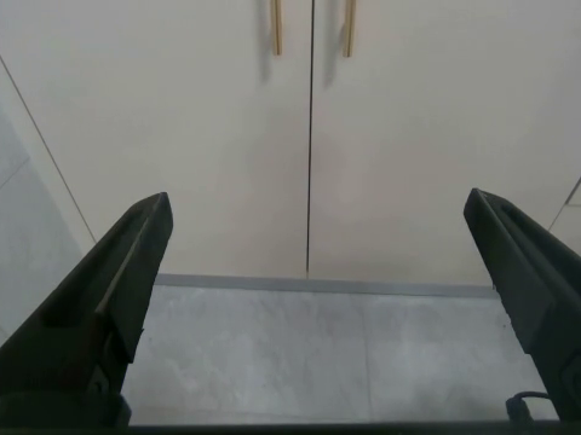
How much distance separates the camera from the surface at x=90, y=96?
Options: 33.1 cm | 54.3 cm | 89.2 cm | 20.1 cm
54.3 cm

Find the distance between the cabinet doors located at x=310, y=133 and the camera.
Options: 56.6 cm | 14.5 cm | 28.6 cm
56.6 cm

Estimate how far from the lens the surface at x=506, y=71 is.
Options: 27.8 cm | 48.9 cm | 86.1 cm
48.9 cm

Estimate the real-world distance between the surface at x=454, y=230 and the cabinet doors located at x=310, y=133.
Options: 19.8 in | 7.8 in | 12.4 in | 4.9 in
12.4 in

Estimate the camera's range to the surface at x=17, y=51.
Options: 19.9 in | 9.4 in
19.9 in

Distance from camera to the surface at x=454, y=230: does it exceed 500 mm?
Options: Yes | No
Yes

